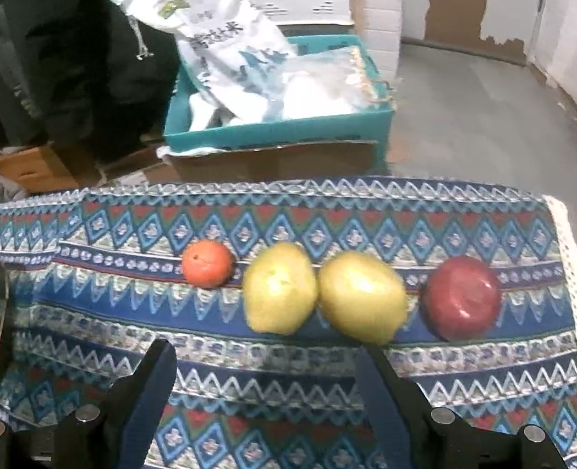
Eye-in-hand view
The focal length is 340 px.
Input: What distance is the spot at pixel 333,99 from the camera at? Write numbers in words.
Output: fifty centimetres
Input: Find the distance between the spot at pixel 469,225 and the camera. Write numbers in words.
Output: thirty-two centimetres
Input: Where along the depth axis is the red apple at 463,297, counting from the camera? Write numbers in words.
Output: twenty-four centimetres
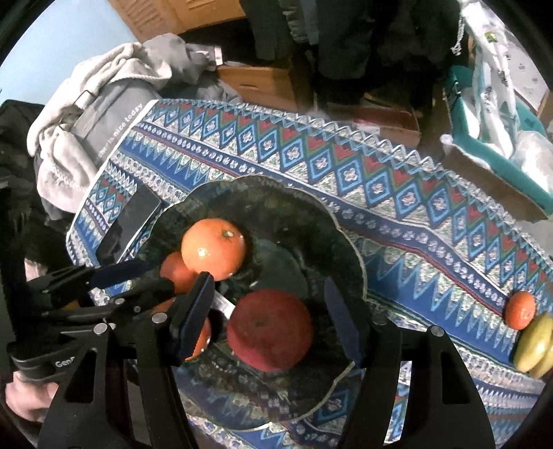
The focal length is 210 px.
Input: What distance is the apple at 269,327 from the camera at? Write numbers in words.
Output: fourteen centimetres
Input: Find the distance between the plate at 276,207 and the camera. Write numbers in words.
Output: twenty-four centimetres
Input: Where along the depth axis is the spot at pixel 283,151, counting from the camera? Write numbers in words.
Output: twenty-five centimetres
